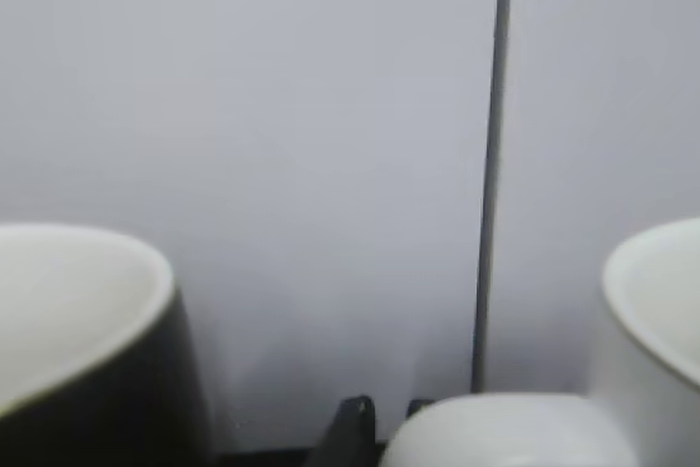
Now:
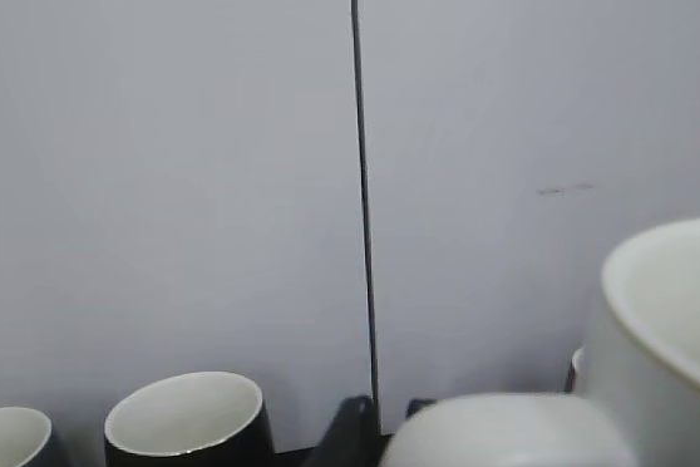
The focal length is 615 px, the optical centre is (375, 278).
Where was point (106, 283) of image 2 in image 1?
out of view
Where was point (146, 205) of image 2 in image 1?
out of view
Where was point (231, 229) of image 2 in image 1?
out of view
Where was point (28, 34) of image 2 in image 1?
out of view
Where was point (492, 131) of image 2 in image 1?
out of view
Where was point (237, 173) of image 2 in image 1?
out of view
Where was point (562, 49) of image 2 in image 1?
out of view
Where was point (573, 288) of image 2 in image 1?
out of view
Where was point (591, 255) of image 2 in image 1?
out of view
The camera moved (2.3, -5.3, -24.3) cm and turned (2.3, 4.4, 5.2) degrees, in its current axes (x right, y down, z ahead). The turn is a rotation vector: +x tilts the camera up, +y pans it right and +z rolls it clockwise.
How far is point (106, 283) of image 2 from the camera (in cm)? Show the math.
Same point in image 1: out of view, so can't triangulate
Depth: about 38.2 cm
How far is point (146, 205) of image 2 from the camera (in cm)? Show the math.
Same point in image 1: out of view, so can't triangulate
Depth: about 37.0 cm
